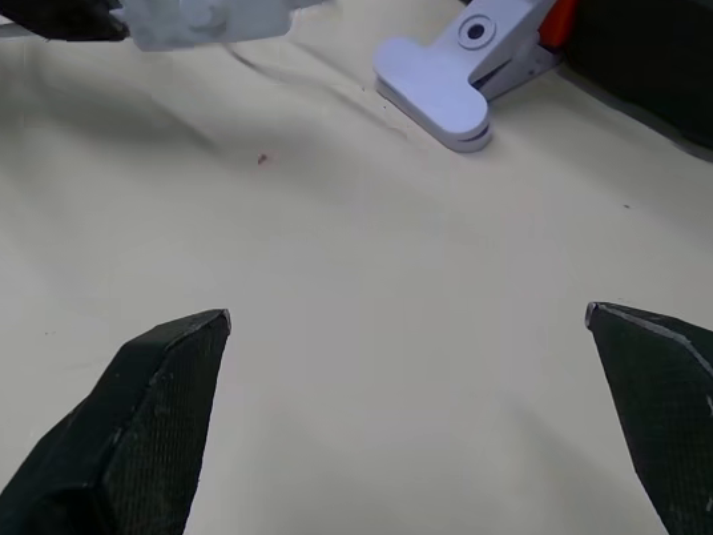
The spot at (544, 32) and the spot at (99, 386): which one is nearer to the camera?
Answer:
the spot at (99, 386)
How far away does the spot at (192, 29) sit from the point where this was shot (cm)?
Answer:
approx. 19.4 cm
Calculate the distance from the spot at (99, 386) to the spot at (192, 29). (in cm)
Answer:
approx. 16.6 cm
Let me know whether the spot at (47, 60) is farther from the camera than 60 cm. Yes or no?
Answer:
no
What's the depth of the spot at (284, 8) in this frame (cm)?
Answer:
approx. 19.5 cm
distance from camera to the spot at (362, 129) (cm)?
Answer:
approx. 26.5 cm
